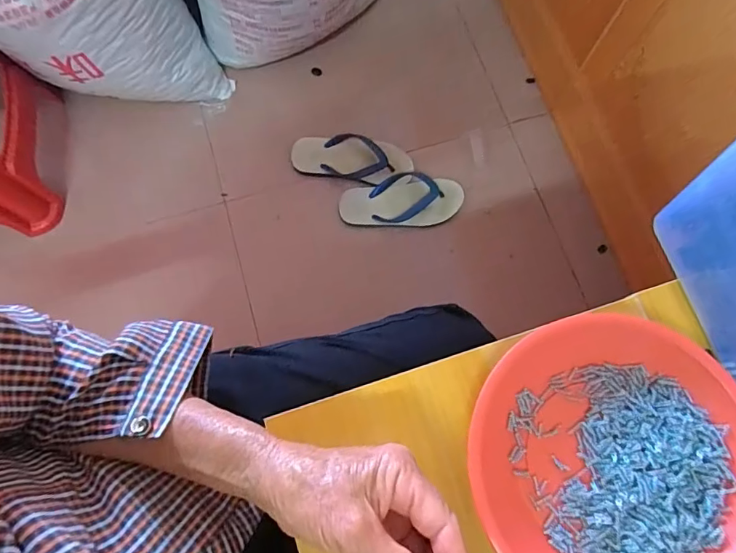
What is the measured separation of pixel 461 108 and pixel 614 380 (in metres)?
0.78

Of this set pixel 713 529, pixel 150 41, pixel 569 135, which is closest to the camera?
pixel 713 529

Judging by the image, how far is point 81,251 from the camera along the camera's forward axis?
871mm

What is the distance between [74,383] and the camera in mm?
320

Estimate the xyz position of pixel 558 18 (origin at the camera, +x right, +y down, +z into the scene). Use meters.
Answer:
(0.354, -0.480, 0.871)

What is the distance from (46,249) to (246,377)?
653mm

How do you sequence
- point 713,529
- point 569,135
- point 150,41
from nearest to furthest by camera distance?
point 713,529, point 150,41, point 569,135

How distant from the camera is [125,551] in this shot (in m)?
0.29

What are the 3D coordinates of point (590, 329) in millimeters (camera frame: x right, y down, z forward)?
(159, 38, 335)

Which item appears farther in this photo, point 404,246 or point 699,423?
point 404,246

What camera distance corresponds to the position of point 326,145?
91.1 cm

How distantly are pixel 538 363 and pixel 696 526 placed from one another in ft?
0.46

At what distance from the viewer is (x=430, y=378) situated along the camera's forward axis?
346mm

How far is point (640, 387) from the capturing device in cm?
33.6

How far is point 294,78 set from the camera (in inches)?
38.34

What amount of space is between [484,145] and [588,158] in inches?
7.88

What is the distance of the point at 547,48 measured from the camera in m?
0.92

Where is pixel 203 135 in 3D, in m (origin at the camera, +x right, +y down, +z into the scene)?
(-0.331, -0.283, 0.939)

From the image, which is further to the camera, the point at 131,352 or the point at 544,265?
the point at 544,265

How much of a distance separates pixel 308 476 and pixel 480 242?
0.71 meters

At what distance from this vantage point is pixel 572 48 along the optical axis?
83.8 centimetres

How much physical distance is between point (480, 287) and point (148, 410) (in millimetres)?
724

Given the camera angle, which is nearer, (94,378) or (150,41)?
(94,378)
